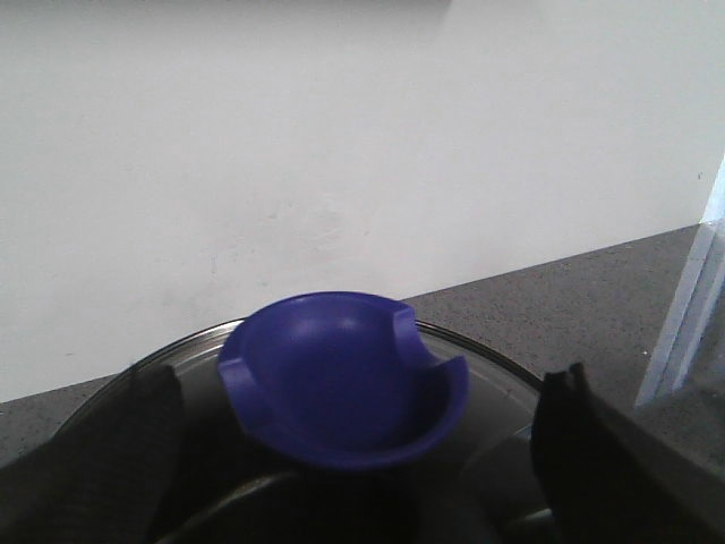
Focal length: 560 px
Of the pair the spot at (634,340) and the spot at (344,373), the one farther out is the spot at (634,340).
A straight line from the spot at (119,486) to the spot at (340,321) would be 7.7 centimetres long.
In this image, the depth of the spot at (175,372) is roughly 10.5 centimetres.
Ranking the spot at (286,281) and the spot at (119,486) by depth, the farther comes out as the spot at (286,281).
